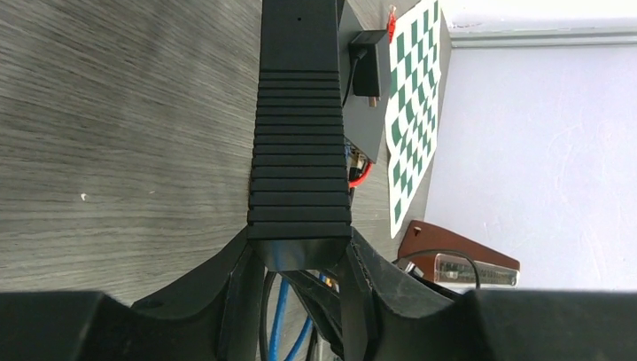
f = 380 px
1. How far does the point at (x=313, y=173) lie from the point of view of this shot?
110 mm
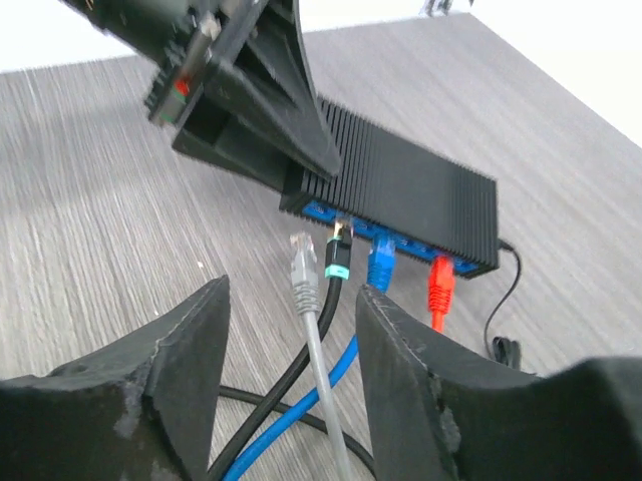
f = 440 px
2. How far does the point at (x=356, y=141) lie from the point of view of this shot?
253 mm
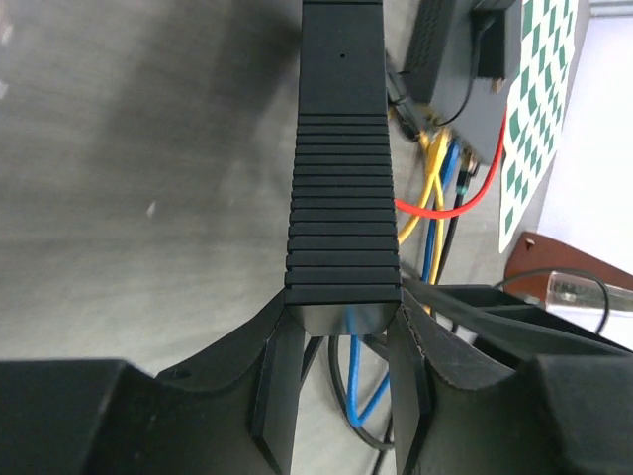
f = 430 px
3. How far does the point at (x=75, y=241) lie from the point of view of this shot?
141 mm
